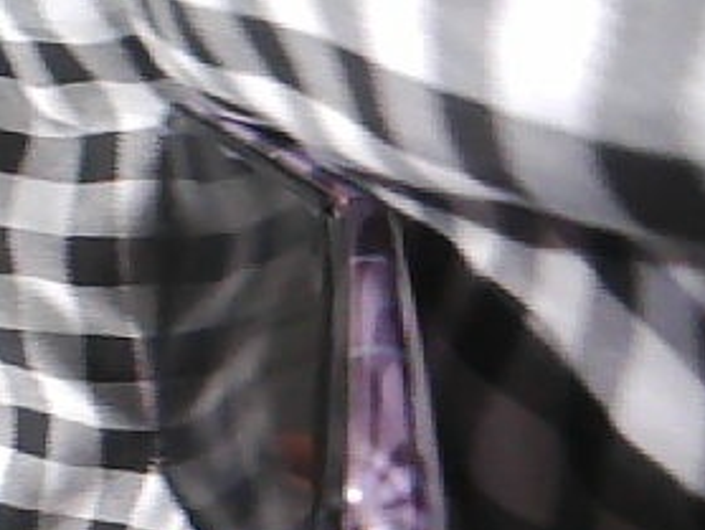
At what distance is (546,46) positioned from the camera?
9.4 cm

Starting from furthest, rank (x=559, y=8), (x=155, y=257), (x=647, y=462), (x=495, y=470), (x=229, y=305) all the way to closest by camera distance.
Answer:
1. (x=155, y=257)
2. (x=229, y=305)
3. (x=495, y=470)
4. (x=647, y=462)
5. (x=559, y=8)

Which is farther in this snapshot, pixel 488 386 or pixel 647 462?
pixel 488 386

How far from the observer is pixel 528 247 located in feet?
0.411

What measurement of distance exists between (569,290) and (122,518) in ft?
0.523

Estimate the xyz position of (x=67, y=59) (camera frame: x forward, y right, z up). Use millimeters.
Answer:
(226, -50, 36)

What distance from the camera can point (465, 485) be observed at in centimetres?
14.0

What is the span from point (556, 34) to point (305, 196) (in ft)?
0.259

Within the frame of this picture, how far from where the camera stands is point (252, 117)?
0.186 metres

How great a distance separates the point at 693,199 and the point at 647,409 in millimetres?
30

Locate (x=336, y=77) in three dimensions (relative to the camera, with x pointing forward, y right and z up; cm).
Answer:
(12.4, -0.1, 1.8)

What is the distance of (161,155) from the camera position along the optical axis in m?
0.227

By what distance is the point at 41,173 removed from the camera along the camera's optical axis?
0.781 feet

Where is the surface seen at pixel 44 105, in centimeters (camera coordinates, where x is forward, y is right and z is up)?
(23.4, -5.6, 2.9)

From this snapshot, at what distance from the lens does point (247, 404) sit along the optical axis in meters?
0.199

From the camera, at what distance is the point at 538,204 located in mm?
108

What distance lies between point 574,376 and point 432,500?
22 millimetres

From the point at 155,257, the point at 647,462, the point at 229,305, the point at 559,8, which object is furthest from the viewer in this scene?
the point at 155,257

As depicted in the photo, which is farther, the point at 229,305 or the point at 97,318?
the point at 97,318

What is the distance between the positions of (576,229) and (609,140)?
0.083 feet

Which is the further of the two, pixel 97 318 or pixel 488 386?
pixel 97 318

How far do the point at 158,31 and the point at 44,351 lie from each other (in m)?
0.090

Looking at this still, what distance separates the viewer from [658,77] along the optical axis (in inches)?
3.38
